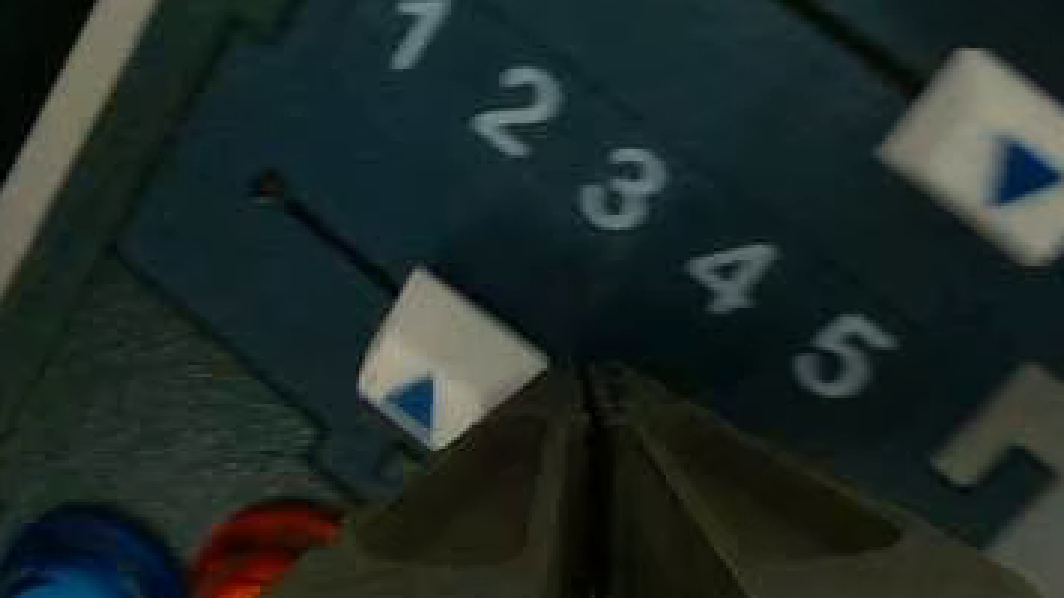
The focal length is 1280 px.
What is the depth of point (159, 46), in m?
0.158
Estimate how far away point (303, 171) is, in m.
0.155
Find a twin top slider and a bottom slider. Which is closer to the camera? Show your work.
Twin top slider: at (1008, 159), depth ~ 11.5 cm
Bottom slider: at (446, 366), depth ~ 14.7 cm
Comparison: 11.5 < 14.7
Answer: twin top slider
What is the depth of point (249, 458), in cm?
16.7
